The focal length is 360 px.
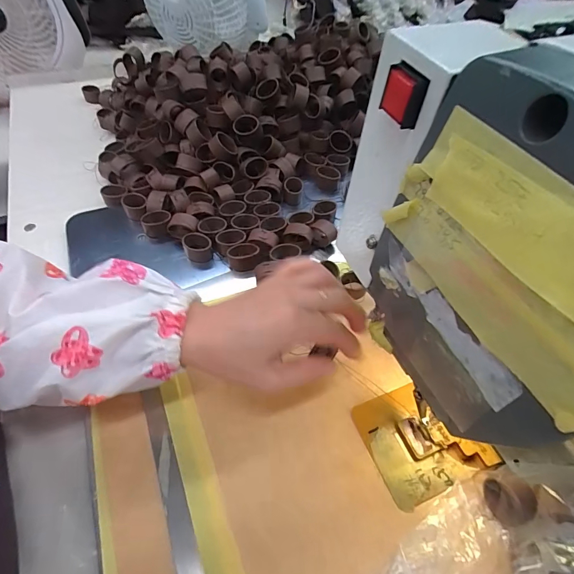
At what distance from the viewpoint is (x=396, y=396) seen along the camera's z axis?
11.97 inches

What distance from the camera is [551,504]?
22.3 centimetres

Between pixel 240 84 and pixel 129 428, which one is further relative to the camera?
pixel 240 84

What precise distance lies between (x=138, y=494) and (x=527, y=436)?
247 mm

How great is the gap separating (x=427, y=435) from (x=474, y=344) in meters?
0.173

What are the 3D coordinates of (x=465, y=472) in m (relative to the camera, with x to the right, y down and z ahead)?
(0.136, 0.141, 0.272)

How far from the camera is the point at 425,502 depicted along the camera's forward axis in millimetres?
260

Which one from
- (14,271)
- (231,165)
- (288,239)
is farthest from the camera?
(231,165)

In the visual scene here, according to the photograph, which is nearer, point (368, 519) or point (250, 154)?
point (368, 519)

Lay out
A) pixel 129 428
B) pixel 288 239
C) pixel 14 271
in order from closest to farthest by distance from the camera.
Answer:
pixel 14 271
pixel 129 428
pixel 288 239

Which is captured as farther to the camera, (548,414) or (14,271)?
(14,271)

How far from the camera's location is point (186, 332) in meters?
0.237

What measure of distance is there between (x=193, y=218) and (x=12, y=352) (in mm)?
218

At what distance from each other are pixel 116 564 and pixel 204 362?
0.140m

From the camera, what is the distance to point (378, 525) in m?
0.251

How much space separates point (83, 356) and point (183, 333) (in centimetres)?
5.9

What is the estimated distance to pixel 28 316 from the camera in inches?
8.82

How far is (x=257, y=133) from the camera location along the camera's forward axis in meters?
0.443

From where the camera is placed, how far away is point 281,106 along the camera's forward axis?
0.474 metres

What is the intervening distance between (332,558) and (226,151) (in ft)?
1.327

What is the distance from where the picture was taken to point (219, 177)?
1.416 feet

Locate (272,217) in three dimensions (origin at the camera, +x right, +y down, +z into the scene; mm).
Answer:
(-17, -79, 404)

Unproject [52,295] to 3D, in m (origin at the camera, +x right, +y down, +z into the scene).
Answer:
(-0.151, 0.006, 0.231)
